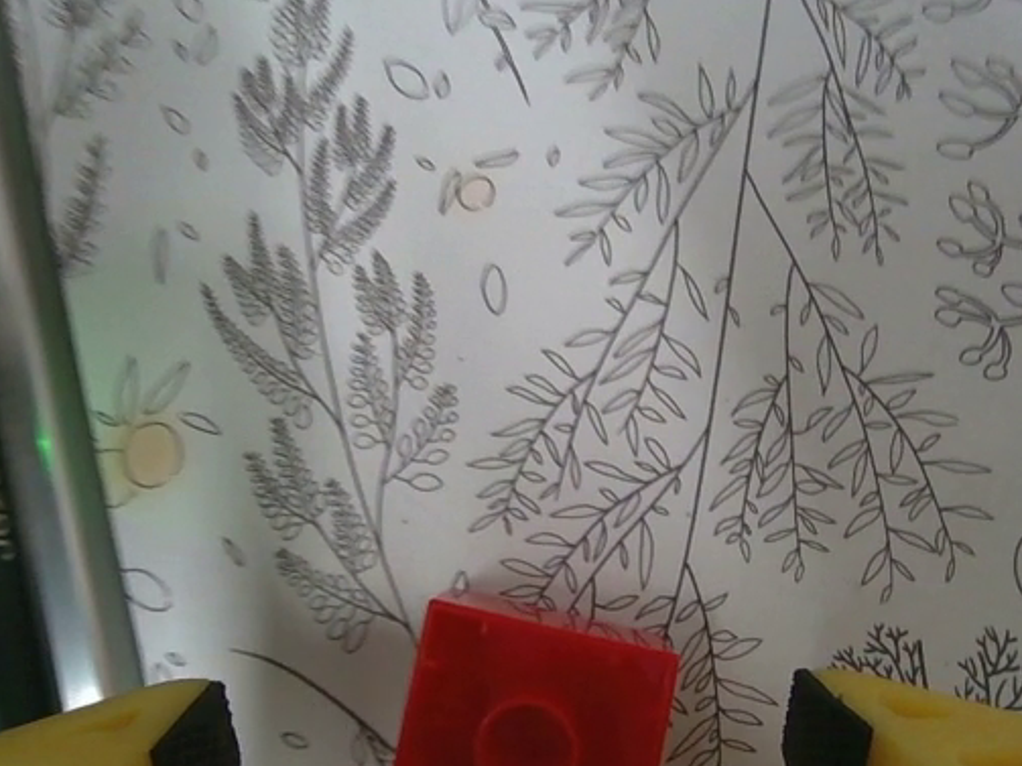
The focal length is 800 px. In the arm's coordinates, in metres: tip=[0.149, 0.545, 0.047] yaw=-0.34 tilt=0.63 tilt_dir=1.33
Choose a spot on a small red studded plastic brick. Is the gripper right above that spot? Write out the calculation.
Small red studded plastic brick: at (525, 764)
Going straight down, the gripper lands at: (511, 705)
Gap right in the picture ≈ 0.001 m
Gap up in the picture ≈ -0.007 m
Picture right, in the arm's axes = (cos(yaw), sin(yaw)) = (cos(-0.34), sin(-0.34)) = (0.943, -0.333)
Picture up, in the arm's axes = (-sin(yaw), cos(yaw)) = (0.333, 0.943)
Move = gap right · picture right + gap up · picture up = 0.001 · (0.943, -0.333) + (-0.007) · (0.333, 0.943) = (-0.001, -0.007) m
Goal = tip + move = (0.149, 0.545) + (-0.001, -0.007) = (0.148, 0.538) m
Distance to move = √((-0.001)² + (-0.007)²) = 0.007 m
Lined up (within 0.02 m)? 0.007 < 0.02, so yes
